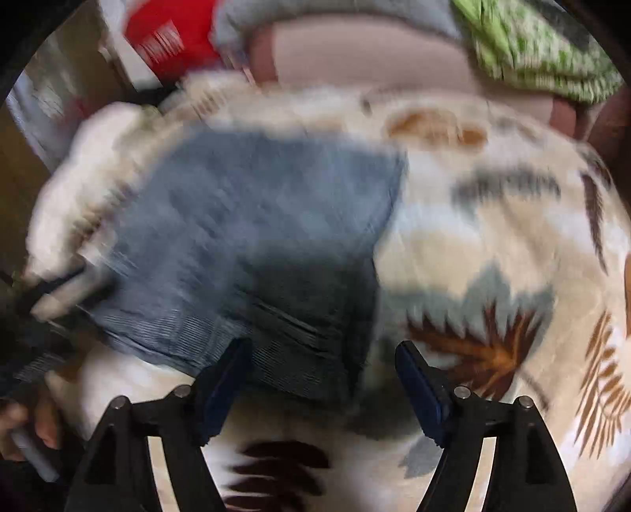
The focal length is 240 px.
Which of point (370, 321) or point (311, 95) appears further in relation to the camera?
point (311, 95)

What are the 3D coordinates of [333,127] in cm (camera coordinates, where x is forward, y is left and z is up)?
(25.0, -1.6, 18.0)

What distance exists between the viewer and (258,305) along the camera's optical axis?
125 mm

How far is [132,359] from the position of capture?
14.0 cm

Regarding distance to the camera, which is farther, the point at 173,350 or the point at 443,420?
the point at 173,350

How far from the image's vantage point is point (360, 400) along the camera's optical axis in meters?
0.12

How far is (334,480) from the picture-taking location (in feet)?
0.32

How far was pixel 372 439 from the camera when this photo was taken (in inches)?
4.22

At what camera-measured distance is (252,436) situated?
0.11 m

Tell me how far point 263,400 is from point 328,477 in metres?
0.06

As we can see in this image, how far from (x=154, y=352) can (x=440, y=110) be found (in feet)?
1.42

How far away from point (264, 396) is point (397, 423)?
0.08 metres

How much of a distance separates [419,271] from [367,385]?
77 mm

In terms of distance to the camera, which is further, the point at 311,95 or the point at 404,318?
the point at 311,95

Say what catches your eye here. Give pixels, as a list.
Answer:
- pants (245, 220)

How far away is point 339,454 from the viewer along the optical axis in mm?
105

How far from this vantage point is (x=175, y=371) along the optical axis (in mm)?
134

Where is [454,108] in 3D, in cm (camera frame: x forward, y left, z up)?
(27.1, -21.3, 26.9)
